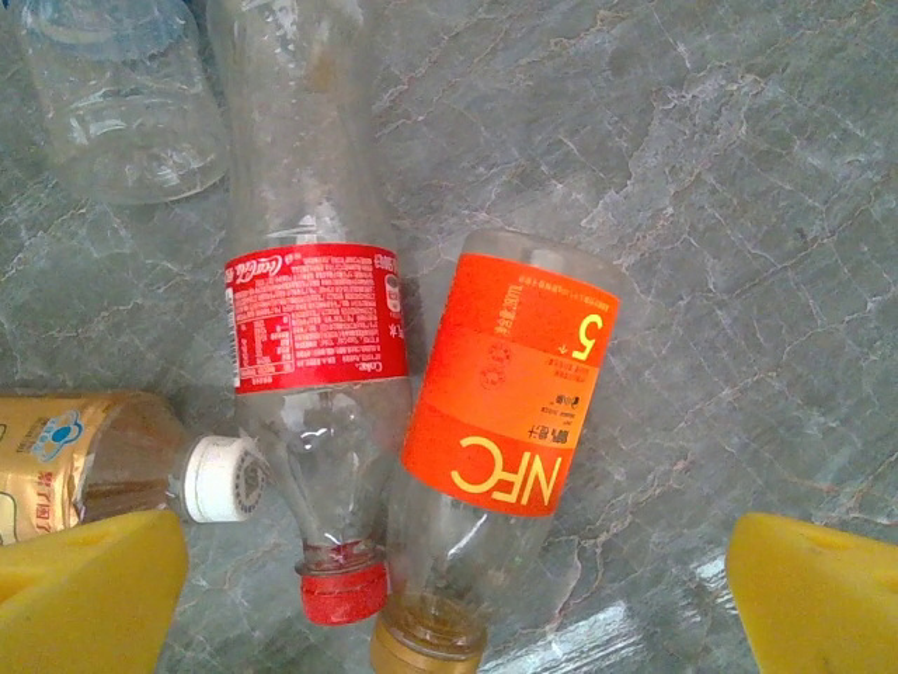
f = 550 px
The separation between the fingertips and the white-capped bottle seen at (84, 455) measures 14.7 centimetres.
The side of the gripper that the red-labelled bottle seen at (316, 316) is on is the left.
The lateral correction needed for the orange NFC bottle seen at (512, 395) is to the right.
Looking through the wrist camera, the vertical separation between the gripper's forward line and the red-labelled bottle seen at (316, 316) is 0.1 centimetres up.
From where the picture was taken, the red-labelled bottle seen at (316, 316) is about 17.4 centimetres away.
